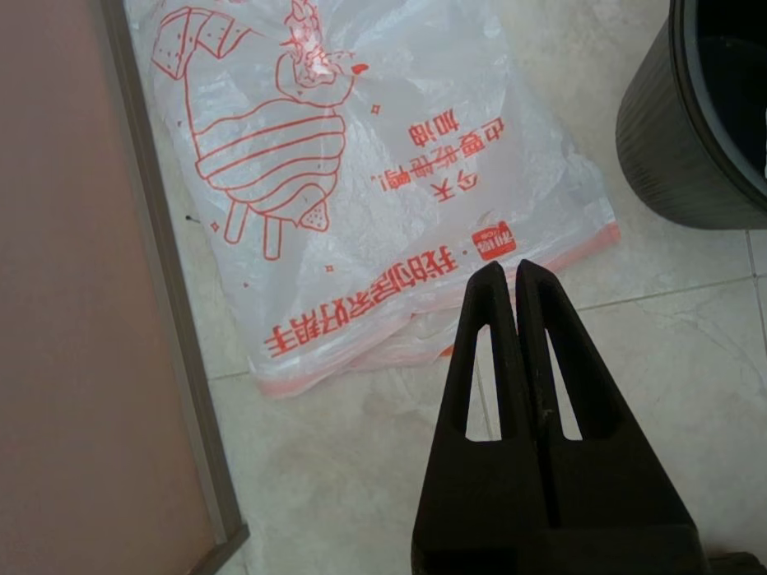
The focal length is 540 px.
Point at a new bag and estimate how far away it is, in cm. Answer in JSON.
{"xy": [348, 206], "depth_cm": 53.3}
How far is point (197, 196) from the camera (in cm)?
47.3
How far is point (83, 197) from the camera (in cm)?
47.9
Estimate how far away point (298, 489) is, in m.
0.601
